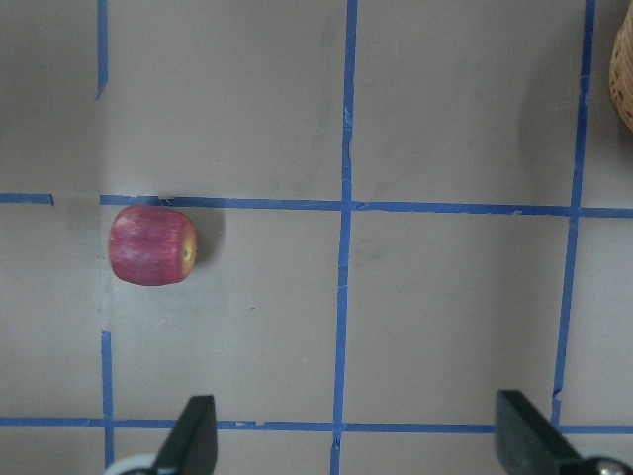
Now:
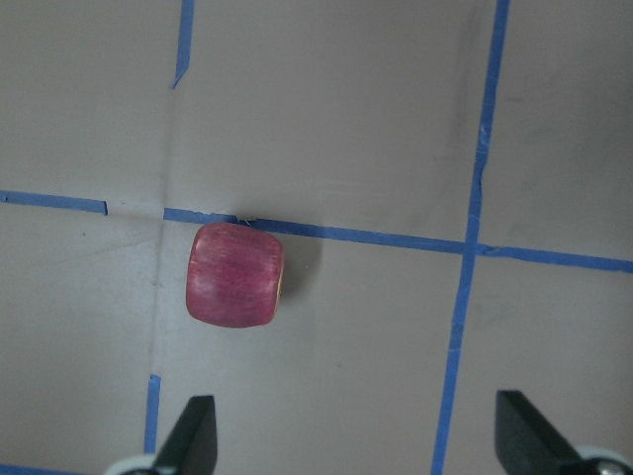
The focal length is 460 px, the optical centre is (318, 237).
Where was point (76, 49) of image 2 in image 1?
[15, 73]
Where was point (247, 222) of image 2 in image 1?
[167, 200]
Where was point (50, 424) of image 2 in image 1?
[25, 379]
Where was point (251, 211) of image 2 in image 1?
[170, 191]
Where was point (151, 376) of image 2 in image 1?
[103, 331]
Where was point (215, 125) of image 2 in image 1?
[133, 124]
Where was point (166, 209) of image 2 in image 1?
[101, 196]
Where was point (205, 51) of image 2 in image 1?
[119, 66]
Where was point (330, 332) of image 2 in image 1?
[244, 282]
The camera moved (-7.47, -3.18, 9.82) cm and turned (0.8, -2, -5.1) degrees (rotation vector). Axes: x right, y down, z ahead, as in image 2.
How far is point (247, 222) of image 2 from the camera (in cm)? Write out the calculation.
Match in image 1: (167, 200)
Lens distortion: small
Without the rotation = (167, 200) rotated by (-0.8, 2, 5.1) degrees = (188, 194)
Disparity in x = 188 - 247 = -59 px
Pixels from centre = 188 - 318 = -130 px
Depth = (focal length * move right - pixels from centre * move ahead) / disparity = (460 * (-7.47) - (-130) * 9.82) / (-59) = (-3436.2 - (-1276.6)) / (-59) = -2159.6 / (-59) = 36.6 cm
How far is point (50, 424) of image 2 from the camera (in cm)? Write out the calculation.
Match in image 1: (25, 379)
Lens distortion: small
Without the rotation = (25, 379) rotated by (-0.8, 2, 5.1) degrees = (35, 357)
Disparity in y = 357 - 424 = -67 px
Pixels from centre = 357 - 237 = 120 px
Depth = (focal length * move down - pixels from centre * move ahead) / disparity = (460 * (-3.18) - 120 * 9.82) / (-67) = (-1462.8 - 1178.4) / (-67) = -2641.2 / (-67) = 39.4 cm
